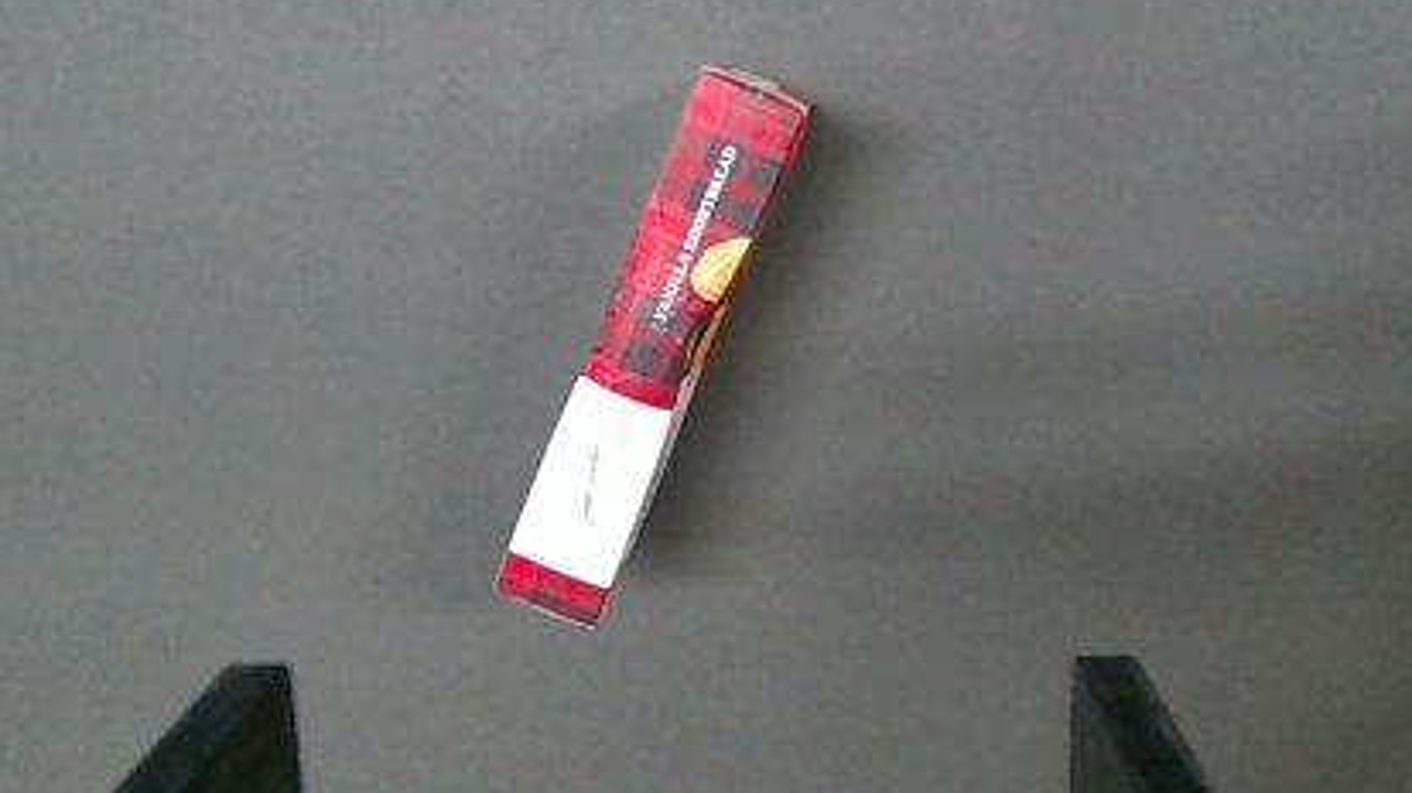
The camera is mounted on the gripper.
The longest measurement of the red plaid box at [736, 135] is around 22cm.
